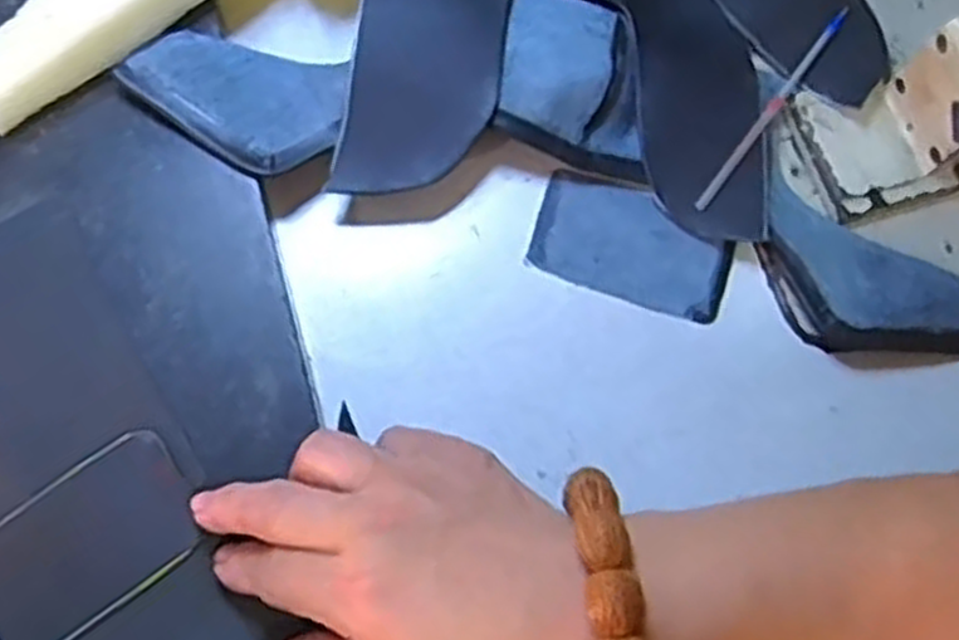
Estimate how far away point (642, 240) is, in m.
0.43
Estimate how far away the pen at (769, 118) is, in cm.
44.8
